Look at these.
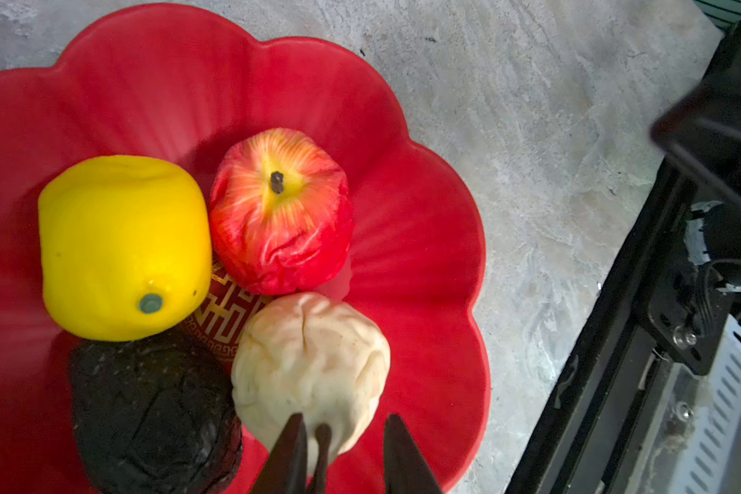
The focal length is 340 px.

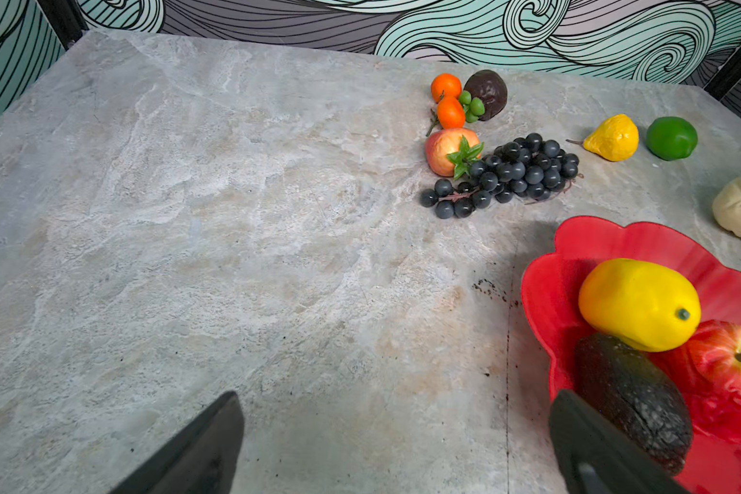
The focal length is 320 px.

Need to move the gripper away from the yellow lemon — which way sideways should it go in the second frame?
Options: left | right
left

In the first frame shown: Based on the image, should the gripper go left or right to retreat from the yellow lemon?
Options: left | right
right

